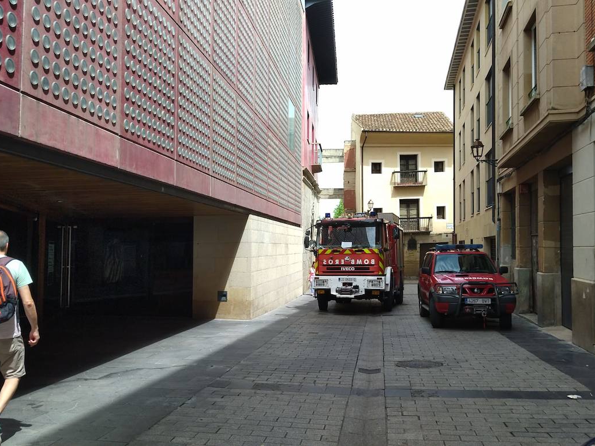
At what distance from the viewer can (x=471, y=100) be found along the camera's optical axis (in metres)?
26.1

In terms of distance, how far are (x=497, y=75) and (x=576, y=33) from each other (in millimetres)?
7787

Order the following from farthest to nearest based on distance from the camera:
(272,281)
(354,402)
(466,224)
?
(466,224) → (272,281) → (354,402)

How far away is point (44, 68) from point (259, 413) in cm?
400

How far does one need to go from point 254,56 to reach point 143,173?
7914 mm

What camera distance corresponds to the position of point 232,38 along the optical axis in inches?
490

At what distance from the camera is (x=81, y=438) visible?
5.05m

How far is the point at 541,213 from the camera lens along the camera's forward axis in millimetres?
13643

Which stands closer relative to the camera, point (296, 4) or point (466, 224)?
point (296, 4)

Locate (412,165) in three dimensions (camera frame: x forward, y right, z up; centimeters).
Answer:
(4514, 879, 438)

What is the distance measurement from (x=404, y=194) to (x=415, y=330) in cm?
3188

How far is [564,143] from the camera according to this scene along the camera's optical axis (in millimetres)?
11844

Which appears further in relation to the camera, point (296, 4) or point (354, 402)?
point (296, 4)

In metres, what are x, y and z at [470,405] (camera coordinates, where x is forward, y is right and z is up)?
(6.35, 1.85, -1.96)

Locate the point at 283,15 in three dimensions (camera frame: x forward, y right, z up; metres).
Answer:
(19.82, -0.47, 7.04)

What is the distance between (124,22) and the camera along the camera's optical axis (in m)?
7.16

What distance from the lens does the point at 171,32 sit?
868 cm

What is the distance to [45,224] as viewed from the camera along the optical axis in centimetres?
1312

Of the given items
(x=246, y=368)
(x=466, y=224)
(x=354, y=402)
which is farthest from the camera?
(x=466, y=224)

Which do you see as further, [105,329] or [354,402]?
[105,329]

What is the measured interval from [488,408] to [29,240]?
10101 mm

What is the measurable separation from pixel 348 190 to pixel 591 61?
4180 centimetres

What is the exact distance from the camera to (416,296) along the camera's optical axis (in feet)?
86.6
